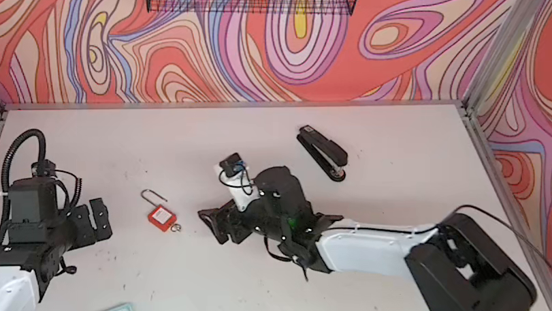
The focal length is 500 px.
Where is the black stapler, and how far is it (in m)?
(332, 158), 1.081 m
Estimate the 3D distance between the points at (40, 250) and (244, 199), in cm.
35.3
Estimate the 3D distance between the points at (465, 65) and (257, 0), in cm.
55.0
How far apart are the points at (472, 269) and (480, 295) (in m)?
0.063
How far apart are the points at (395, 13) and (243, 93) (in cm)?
39.7
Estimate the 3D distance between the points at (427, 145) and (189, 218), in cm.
58.5
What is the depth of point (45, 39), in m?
1.131
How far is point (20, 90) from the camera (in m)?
1.239
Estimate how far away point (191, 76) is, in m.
1.217
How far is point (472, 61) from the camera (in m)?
1.210
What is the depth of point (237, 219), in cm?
84.9
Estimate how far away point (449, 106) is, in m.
1.271
